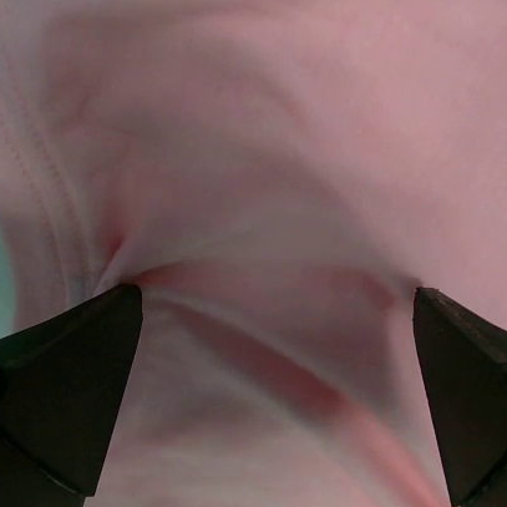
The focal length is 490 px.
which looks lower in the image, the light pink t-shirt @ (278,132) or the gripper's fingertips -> the gripper's fingertips
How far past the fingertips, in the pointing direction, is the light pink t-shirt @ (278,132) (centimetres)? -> 2.9
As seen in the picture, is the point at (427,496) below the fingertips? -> yes
